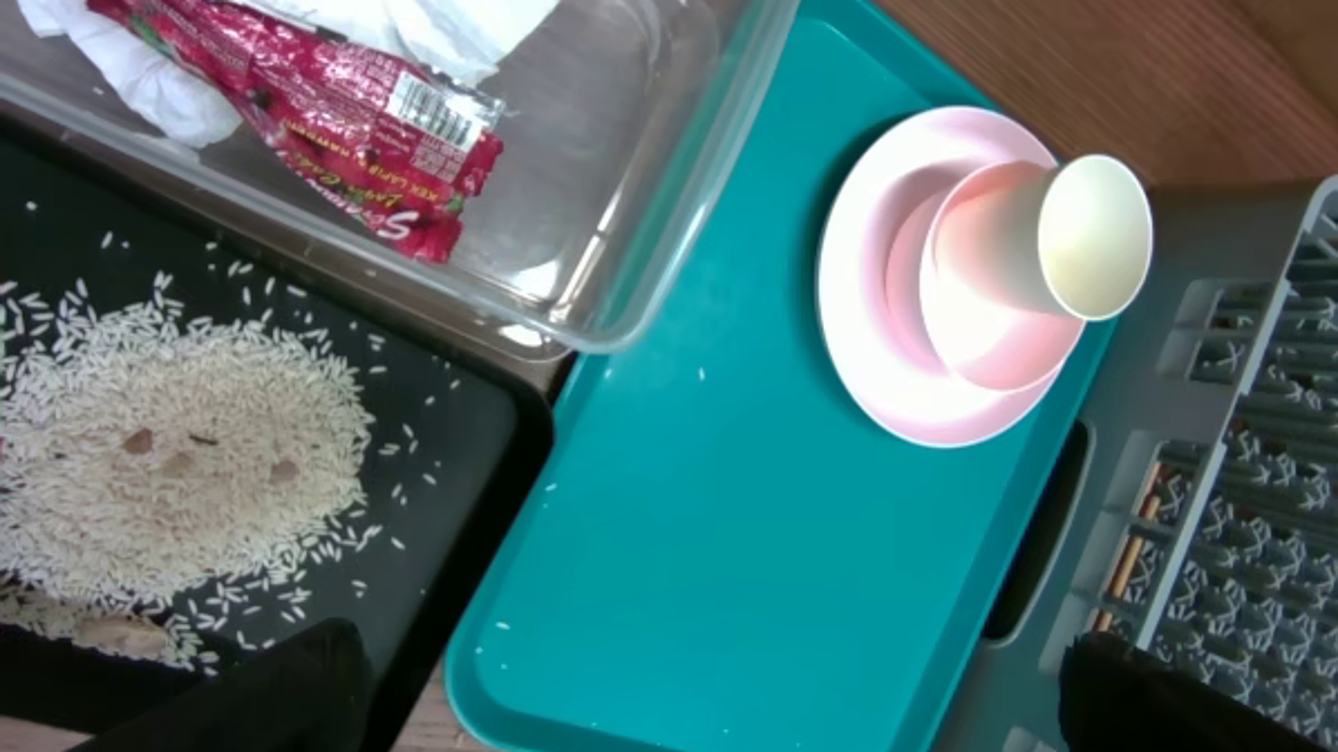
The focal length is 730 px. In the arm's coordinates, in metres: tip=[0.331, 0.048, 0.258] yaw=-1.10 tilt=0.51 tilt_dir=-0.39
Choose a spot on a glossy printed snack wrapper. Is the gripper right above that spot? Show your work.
Glossy printed snack wrapper: at (381, 135)
Going straight down, the gripper lands at: (493, 404)
Gap right in the image ≈ -0.042 m
Gap up in the image ≈ 0.109 m
Image right, in the arm's axes = (cos(yaw), sin(yaw)) = (cos(-1.10), sin(-1.10)) = (0.454, -0.891)
Image up, in the arm's axes = (-sin(yaw), cos(yaw)) = (0.891, 0.454)
Move = gap right × image right + gap up × image up = -0.042 × (0.454, -0.891) + 0.109 × (0.891, 0.454) = (0.078, 0.087) m
New position = tip + move = (0.331, 0.048) + (0.078, 0.087) = (0.409, 0.135) m
Length of the move = √(0.078² + 0.087²) = 0.117 m
Lined up (within 0.02 m)? 0.117 ≥ 0.02, so no
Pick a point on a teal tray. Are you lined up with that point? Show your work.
Teal tray: at (712, 643)
Going straight down, the gripper lands at: (493, 404)
Gap right in the image ≈ 0.112 m
Gap up in the image ≈ -0.138 m
Image right, in the arm's axes = (cos(yaw), sin(yaw)) = (cos(-1.10), sin(-1.10)) = (0.454, -0.891)
Image up, in the arm's axes = (-sin(yaw), cos(yaw)) = (0.891, 0.454)
Move = gap right × image right + gap up × image up = 0.112 × (0.454, -0.891) + (-0.138) × (0.891, 0.454) = (-0.072, -0.162) m
New position = tip + move = (0.331, 0.048) + (-0.072, -0.162) = (0.259, -0.114) m
Length of the move = √((-0.072)² + (-0.162)²) = 0.177 m
Lined up (within 0.02 m)? 0.177 ≥ 0.02, so no
